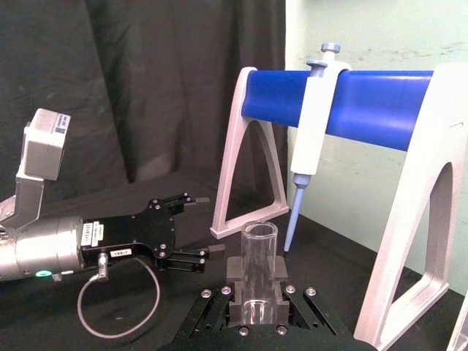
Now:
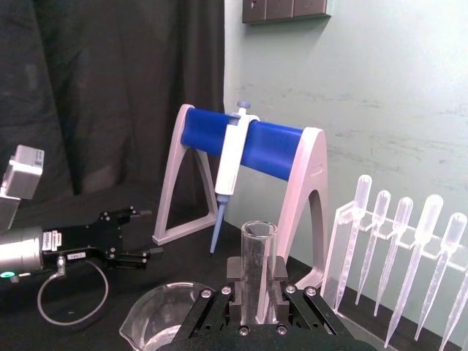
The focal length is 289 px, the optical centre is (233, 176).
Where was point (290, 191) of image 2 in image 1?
[411, 164]
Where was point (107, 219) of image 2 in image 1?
[157, 207]
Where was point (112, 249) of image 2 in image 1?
[163, 246]
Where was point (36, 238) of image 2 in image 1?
[74, 231]
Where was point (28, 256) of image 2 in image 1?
[65, 252]
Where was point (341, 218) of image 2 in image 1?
out of view
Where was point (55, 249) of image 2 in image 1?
[95, 244]
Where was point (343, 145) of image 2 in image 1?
hidden
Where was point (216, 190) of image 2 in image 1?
[294, 169]
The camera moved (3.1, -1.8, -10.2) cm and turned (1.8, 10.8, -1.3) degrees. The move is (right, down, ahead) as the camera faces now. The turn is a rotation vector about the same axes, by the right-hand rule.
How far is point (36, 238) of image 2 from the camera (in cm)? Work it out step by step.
Same point in image 1: (74, 231)
Lens distortion: small
Corrected for the turn = (74, 231) rotated by (-1.8, -10.8, 1.3) degrees = (-9, 244)
Shift in x = -9 - 36 = -45 px
Pixels from centre = -9 - 233 = -242 px
Depth = (focal length · move right - pixels from centre · move ahead) / shift = (289 · 3.1 - (-242) · (-10.2)) / (-45) = (895.9 - 2468.4) / (-45) = -1572.5 / (-45) = 34.9 cm
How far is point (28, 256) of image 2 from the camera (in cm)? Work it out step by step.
Same point in image 1: (65, 252)
Lens distortion: small
Corrected for the turn = (65, 252) rotated by (-1.8, -10.8, 1.3) degrees = (-22, 269)
Shift in x = -22 - 28 = -50 px
Pixels from centre = -22 - 233 = -255 px
Depth = (focal length · move right - pixels from centre · move ahead) / shift = (289 · 3.1 - (-255) · (-10.2)) / (-50) = (895.9 - 2601) / (-50) = -1705.1 / (-50) = 34.1 cm
